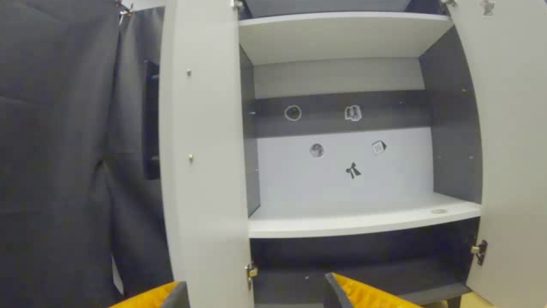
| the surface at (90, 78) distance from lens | 37.3 in |
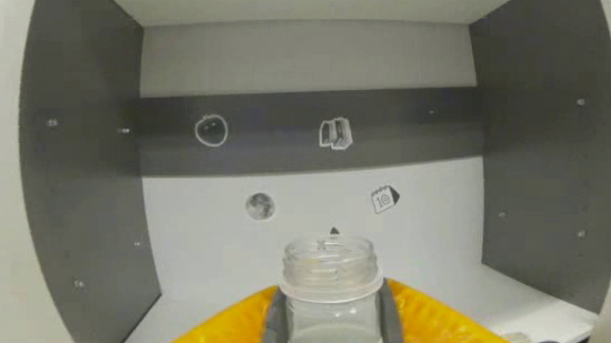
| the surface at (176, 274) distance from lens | 19.8 in |
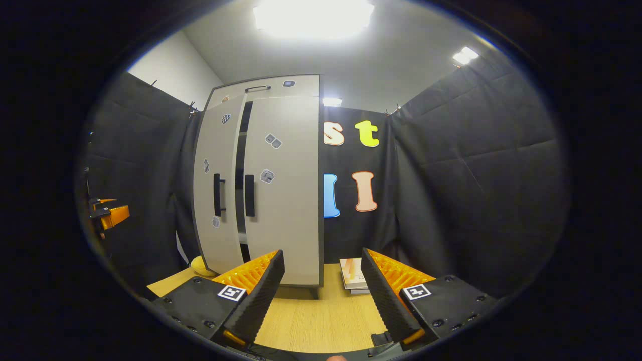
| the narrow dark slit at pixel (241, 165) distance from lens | 18.4 in |
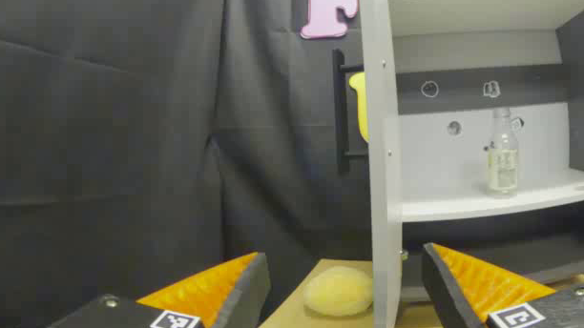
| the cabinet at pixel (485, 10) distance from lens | 19.4 in |
